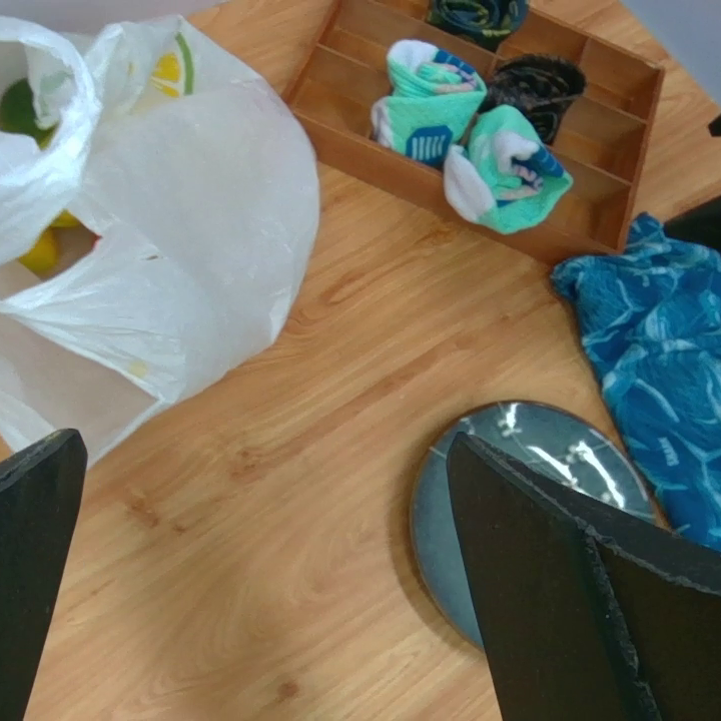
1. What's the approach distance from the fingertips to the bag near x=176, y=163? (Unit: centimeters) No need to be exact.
32 centimeters.
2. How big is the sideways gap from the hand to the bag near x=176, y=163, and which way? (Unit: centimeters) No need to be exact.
Left: 7 centimeters.
